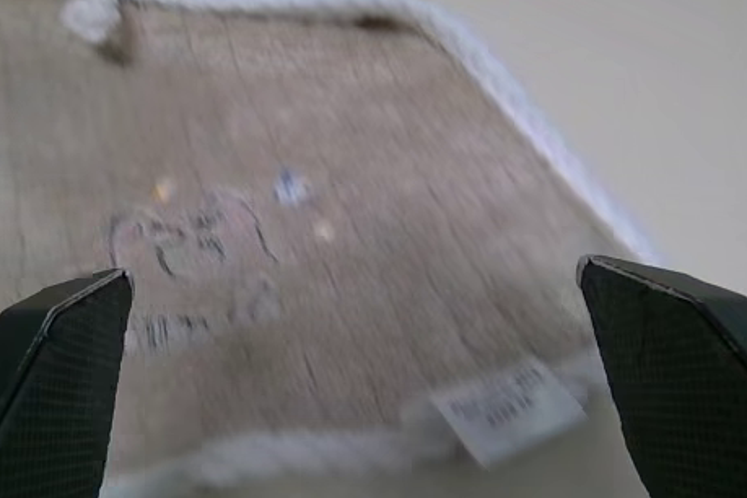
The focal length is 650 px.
Q1. I'm curious how wide the small white label is. Use mm. A rough figure will do.
A1. 17

Q2. what is distance of the small white label to the camera
Use mm. A rough figure will do.
A2. 137

